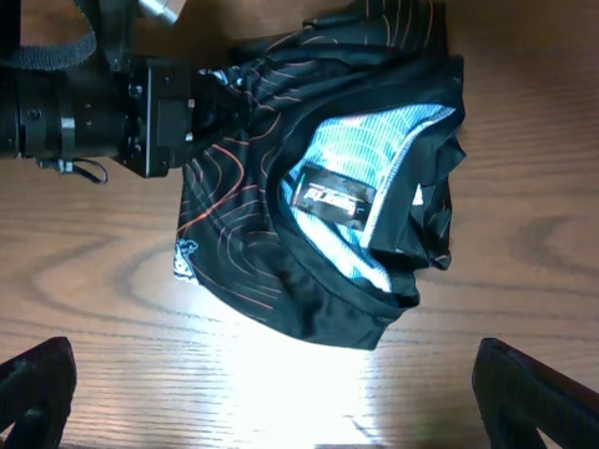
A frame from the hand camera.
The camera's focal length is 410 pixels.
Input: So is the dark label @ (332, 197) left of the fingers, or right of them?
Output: right
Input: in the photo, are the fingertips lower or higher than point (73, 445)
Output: higher
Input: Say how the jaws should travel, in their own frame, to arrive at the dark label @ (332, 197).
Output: right 4.1 cm, then down 3.1 cm, then forward 19.5 cm
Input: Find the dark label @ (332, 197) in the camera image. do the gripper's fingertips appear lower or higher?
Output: lower
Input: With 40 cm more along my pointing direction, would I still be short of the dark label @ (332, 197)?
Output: no
